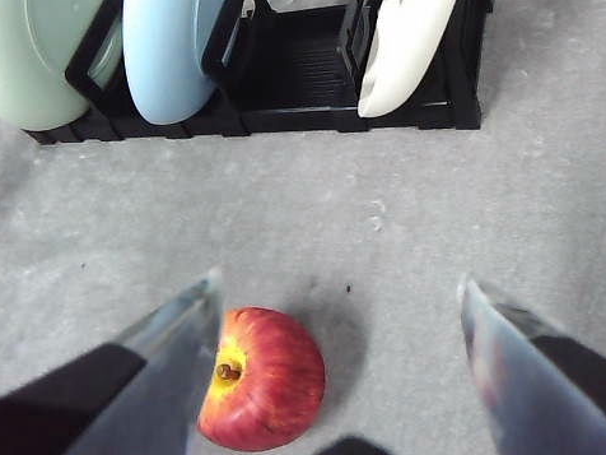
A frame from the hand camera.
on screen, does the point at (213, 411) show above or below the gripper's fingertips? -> below
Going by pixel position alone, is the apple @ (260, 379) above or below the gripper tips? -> below
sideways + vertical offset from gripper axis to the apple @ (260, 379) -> left 3.9 cm, down 11.2 cm
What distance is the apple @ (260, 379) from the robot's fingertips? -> around 15.7 cm
